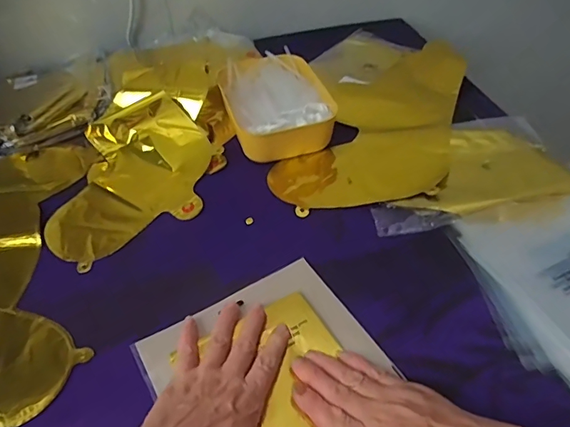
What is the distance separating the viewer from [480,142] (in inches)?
23.06

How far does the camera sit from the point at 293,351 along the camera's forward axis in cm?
42.1

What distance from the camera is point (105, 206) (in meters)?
0.560

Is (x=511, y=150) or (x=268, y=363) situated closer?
(x=268, y=363)

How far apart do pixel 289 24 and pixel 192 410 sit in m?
0.942

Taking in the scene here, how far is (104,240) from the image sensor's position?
52.3cm

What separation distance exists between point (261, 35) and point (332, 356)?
0.910 meters

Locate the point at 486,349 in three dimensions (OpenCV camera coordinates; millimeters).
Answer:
(190, 129, 424)

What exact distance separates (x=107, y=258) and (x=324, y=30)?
2.524ft

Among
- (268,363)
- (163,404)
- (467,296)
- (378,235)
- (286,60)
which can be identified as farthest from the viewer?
(286,60)

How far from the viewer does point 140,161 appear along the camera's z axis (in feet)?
2.010

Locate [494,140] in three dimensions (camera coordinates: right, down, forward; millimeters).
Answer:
(270, -95, 584)

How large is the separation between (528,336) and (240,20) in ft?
3.201

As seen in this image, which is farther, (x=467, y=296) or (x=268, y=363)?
(x=467, y=296)

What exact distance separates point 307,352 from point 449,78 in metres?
0.503

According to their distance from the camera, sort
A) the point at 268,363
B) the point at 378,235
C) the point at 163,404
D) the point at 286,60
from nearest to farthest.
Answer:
the point at 163,404
the point at 268,363
the point at 378,235
the point at 286,60

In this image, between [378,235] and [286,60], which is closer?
[378,235]

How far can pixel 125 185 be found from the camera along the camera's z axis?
1.924 feet

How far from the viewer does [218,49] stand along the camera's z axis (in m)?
0.724

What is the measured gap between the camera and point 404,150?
0.610 m

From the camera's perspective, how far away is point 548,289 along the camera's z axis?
0.439 meters

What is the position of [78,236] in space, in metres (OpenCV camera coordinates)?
(-0.245, 0.027, 0.526)

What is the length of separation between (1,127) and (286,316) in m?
0.473
